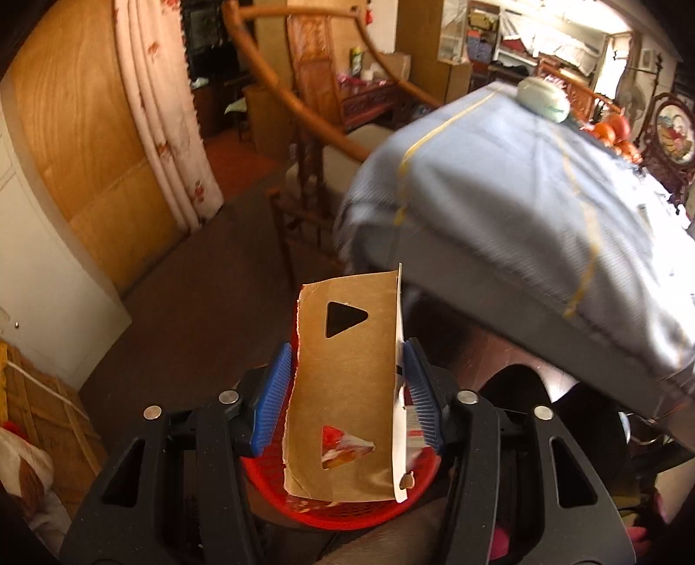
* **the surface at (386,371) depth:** 10.6 centimetres
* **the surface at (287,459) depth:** 9.3 centimetres
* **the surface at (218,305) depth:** 100.4 centimetres
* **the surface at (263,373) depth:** 9.0 centimetres
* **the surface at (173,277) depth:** 108.9 centimetres
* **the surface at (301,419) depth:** 10.3 centimetres
